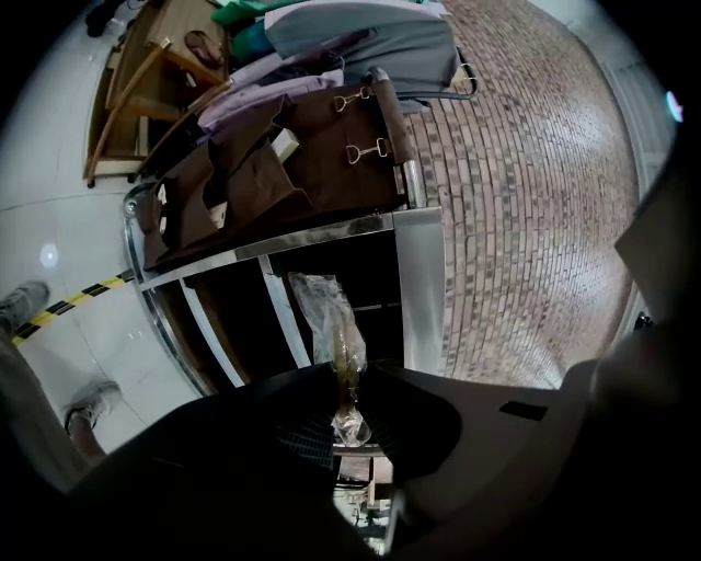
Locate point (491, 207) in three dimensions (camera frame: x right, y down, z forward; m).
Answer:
(0.700, -0.336, 0.618)

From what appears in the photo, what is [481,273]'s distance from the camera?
0.72 metres

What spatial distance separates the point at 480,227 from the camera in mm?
655

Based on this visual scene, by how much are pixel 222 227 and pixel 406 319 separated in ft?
1.24

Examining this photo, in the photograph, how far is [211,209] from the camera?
0.835ft

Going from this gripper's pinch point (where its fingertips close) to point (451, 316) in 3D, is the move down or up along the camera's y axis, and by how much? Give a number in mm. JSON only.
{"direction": "down", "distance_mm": 166}

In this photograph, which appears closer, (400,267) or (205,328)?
(400,267)

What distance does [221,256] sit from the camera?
0.881 feet

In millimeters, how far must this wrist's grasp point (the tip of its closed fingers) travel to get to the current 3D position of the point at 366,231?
174

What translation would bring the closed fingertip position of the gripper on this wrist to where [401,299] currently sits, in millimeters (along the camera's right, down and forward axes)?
(82, -14, 156)

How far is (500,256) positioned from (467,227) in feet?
0.88

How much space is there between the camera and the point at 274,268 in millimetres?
303

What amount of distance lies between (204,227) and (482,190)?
3.402 feet

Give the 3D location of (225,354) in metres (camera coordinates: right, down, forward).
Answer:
(-0.385, 0.246, 0.419)

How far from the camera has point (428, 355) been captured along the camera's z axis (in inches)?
11.66

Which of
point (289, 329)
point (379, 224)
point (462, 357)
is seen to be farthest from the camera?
point (462, 357)

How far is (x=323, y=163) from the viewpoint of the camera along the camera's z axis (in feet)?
0.77

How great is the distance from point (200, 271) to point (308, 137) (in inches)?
13.32

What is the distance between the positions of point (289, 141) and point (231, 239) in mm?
209

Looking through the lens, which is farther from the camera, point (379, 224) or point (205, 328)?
point (205, 328)

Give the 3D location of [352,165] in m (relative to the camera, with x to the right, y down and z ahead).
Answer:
(0.007, -0.172, 0.228)

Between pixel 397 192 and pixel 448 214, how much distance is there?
1.955 feet

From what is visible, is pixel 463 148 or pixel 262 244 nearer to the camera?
pixel 262 244

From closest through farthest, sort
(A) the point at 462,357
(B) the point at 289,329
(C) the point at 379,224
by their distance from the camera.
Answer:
(C) the point at 379,224, (B) the point at 289,329, (A) the point at 462,357

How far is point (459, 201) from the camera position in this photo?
0.64 metres

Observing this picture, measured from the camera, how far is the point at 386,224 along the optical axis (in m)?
0.23

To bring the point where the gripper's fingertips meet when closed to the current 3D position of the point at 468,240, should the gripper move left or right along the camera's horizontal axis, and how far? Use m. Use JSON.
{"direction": "right", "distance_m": 0.574}
